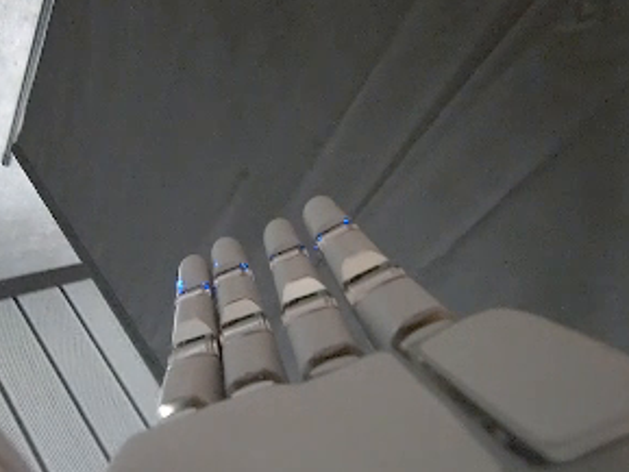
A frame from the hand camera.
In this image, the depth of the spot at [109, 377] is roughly 161.7 cm.
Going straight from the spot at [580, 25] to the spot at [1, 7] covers 106.6 cm.
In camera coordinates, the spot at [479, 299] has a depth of 61.1 cm.
